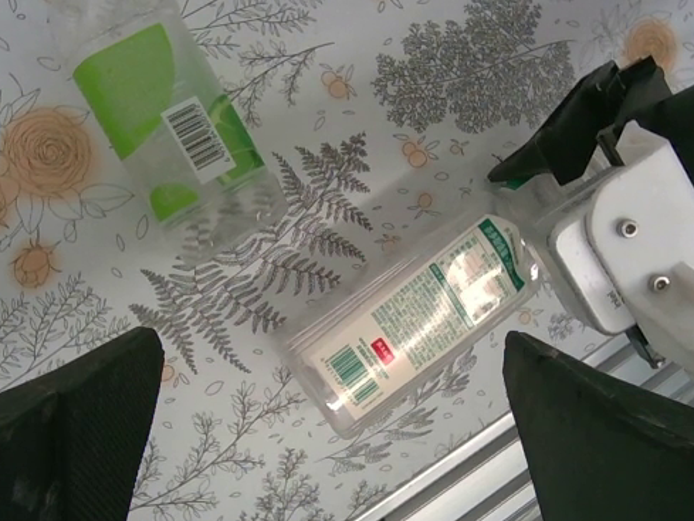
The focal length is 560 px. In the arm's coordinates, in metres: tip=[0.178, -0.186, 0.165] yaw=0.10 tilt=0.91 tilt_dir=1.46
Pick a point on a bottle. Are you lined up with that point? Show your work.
Bottle: pixel (165, 112)
Going straight down, the gripper lands at: (258, 308)
Gap right in the image ≈ -0.046 m
Gap up in the image ≈ 0.086 m
Image right, in the arm's axes = (cos(yaw), sin(yaw)) = (cos(0.10), sin(0.10)) = (0.995, 0.100)
Image up, in the arm's axes = (-sin(yaw), cos(yaw)) = (-0.100, 0.995)
Move = gap right × image right + gap up × image up = -0.046 × (0.995, 0.100) + 0.086 × (-0.100, 0.995) = (-0.054, 0.081) m
New position = tip + move = (0.178, -0.186) + (-0.054, 0.081) = (0.124, -0.105) m
Length of the move = √((-0.054)² + 0.081²) = 0.097 m
Lined up (within 0.02 m)? 0.097 ≥ 0.02, so no
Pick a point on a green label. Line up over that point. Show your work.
Green label: pixel (124, 81)
Going straight down, the gripper lands at: (258, 308)
Gap right in the image ≈ -0.063 m
Gap up in the image ≈ 0.098 m
Image right, in the arm's axes = (cos(yaw), sin(yaw)) = (cos(0.10), sin(0.10)) = (0.995, 0.100)
Image up, in the arm's axes = (-sin(yaw), cos(yaw)) = (-0.100, 0.995)
Move = gap right × image right + gap up × image up = -0.063 × (0.995, 0.100) + 0.098 × (-0.100, 0.995) = (-0.072, 0.091) m
New position = tip + move = (0.178, -0.186) + (-0.072, 0.091) = (0.106, -0.095) m
Length of the move = √((-0.072)² + 0.091²) = 0.116 m
Lined up already (within 0.02 m)? 0.116 ≥ 0.02, so no
